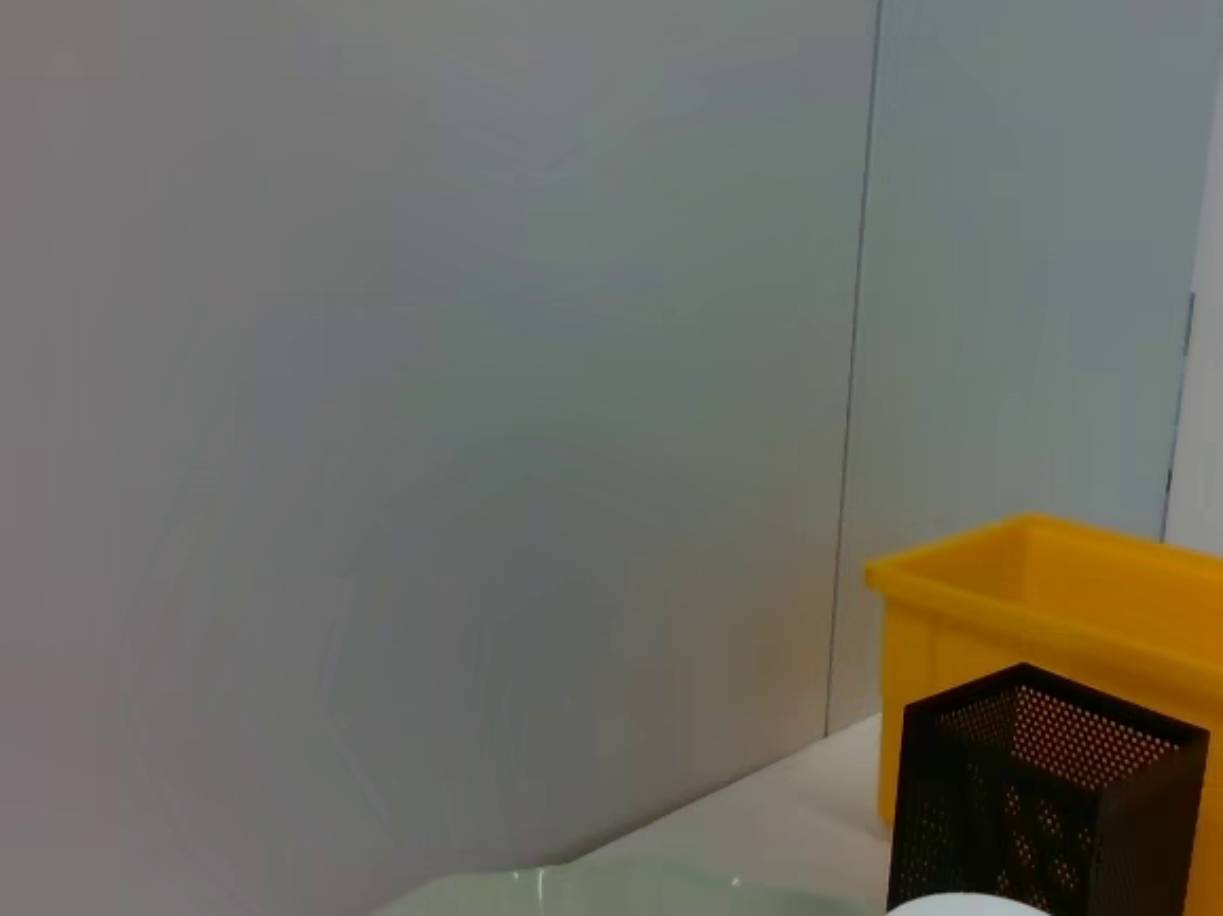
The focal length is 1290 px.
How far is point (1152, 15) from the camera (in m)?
0.802
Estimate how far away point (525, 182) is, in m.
0.466
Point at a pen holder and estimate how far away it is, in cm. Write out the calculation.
Position in the image: (1044, 800)
Endpoints: (898, 782), (1198, 805)
Size in the image = sqrt((1198 - 898)^2 + (805 - 782)^2) = 301 px
Real size ≈ 9.6 cm
Distance from the camera = focal length * real size / size in the image = 1290 * 9.6 / 301 = 41.1 cm
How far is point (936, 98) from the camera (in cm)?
64.4
